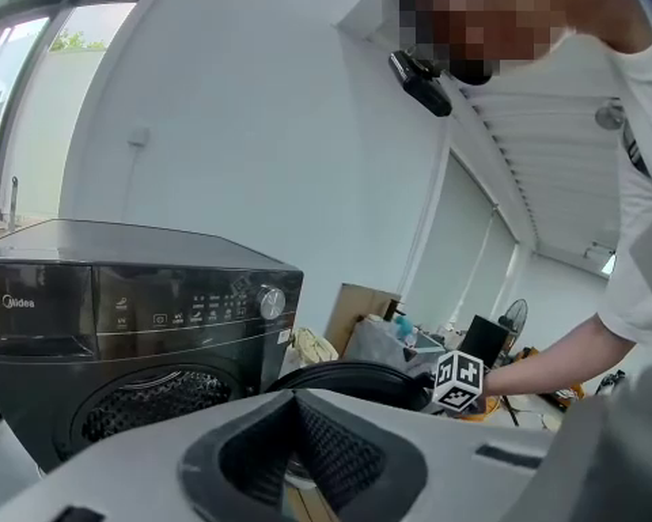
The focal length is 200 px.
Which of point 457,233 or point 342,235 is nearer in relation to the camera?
point 342,235

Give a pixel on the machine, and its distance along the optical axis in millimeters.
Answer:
(127,326), 179 millimeters

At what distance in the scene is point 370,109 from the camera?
1.25 m

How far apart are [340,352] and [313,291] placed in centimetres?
59.8

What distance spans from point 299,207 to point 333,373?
940mm

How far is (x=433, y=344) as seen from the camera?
54.21 inches

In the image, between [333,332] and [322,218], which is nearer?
[322,218]

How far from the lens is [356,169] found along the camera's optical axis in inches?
50.66

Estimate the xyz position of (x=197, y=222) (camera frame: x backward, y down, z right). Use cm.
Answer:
(-90.4, -21.2, -63.3)

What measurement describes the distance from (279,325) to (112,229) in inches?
19.62

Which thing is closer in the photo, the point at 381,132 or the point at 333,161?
the point at 333,161

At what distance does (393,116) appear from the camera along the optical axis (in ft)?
4.42

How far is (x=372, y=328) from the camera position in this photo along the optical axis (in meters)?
1.36

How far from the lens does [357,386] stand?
420 millimetres

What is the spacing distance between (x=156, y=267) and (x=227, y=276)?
107mm

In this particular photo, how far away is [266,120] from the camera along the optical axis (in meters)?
0.96

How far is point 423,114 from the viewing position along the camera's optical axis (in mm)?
1496

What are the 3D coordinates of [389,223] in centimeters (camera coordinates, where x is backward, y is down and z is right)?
(-151.5, -27.6, 46.3)
